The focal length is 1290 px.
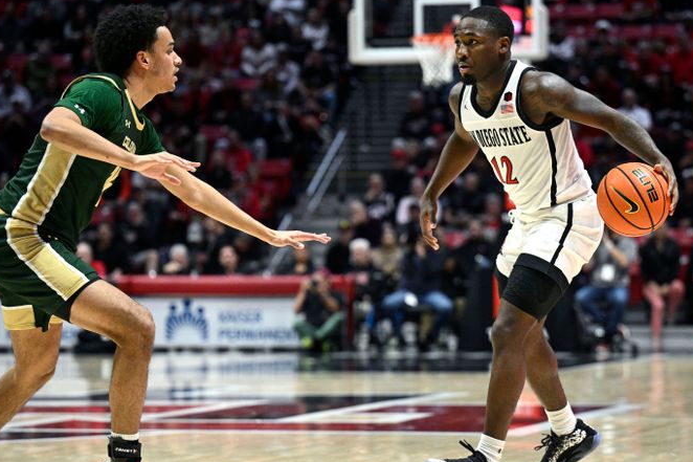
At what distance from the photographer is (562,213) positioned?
20.2 ft

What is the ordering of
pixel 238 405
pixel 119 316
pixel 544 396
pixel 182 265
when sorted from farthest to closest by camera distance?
pixel 182 265
pixel 238 405
pixel 544 396
pixel 119 316

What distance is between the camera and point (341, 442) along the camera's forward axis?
7.80 metres

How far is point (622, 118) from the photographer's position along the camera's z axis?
5.77 meters

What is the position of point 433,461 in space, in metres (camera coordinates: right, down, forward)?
(0.39, 1.04, 5.82)

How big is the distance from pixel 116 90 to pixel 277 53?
60.6 ft

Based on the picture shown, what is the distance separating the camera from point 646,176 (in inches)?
239

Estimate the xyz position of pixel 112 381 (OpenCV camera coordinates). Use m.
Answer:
(-0.98, 0.63, 5.39)

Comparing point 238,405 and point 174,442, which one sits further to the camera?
point 238,405

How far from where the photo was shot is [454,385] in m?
12.1

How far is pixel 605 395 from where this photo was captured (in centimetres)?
1083

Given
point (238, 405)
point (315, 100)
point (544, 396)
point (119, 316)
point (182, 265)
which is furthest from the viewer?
point (315, 100)

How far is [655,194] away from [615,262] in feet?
37.9

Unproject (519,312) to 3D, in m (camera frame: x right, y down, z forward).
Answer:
(0.80, 0.38, 5.95)

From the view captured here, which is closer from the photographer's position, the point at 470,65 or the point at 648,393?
the point at 470,65

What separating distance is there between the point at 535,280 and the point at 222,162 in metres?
15.3

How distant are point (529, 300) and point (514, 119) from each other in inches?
33.5

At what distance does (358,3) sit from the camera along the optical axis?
53.2ft

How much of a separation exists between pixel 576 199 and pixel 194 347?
12.6 metres

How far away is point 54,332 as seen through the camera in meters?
5.78

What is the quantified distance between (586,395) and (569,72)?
433 inches

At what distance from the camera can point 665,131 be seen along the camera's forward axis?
66.2 ft

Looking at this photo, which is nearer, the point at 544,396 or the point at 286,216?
the point at 544,396
